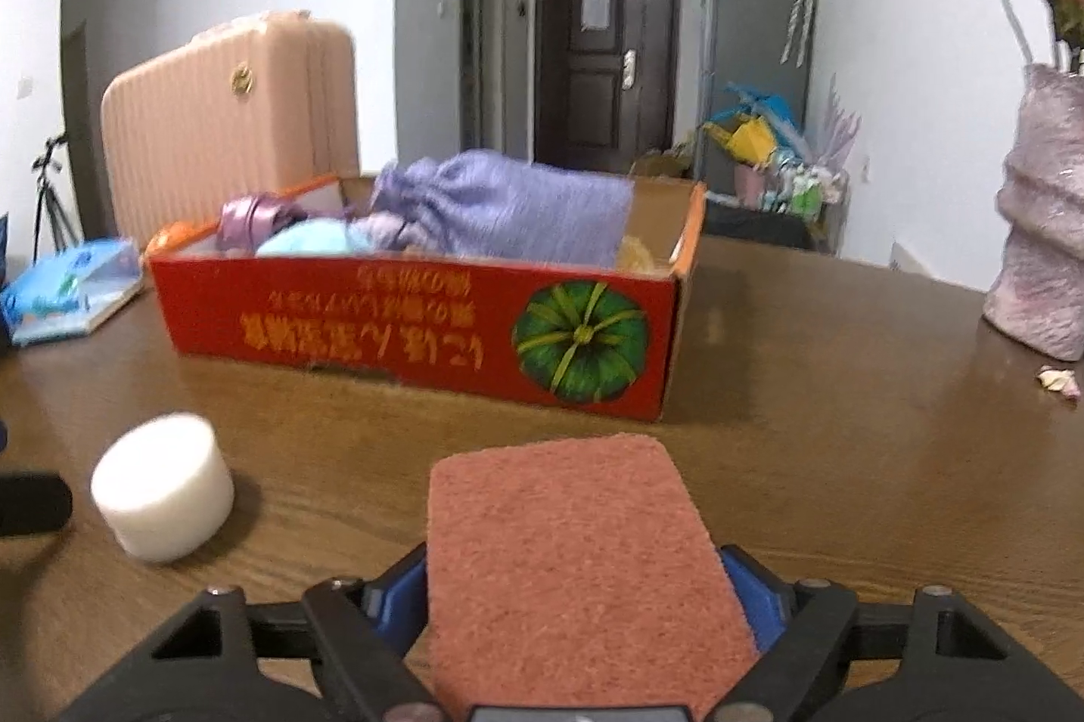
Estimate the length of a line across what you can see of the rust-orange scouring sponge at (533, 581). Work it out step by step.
Real size ≈ 6.3 cm
Endpoints: (429, 584), (726, 577)
Apparent size = √((726 − 429)² + (584 − 577)²) = 297 px
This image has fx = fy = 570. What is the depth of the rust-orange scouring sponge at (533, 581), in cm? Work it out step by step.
Distance from the camera = focal length × real size ÷ apparent size = 570 × 6.3 ÷ 297 = 12.1 cm
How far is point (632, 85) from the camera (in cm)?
394.2
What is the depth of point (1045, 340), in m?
0.346
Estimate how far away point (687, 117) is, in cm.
401.7
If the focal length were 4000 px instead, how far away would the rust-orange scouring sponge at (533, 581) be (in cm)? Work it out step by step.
Distance from the camera = focal length × real size ÷ apparent size = 4000 × 6.3 ÷ 297 = 84.8 cm
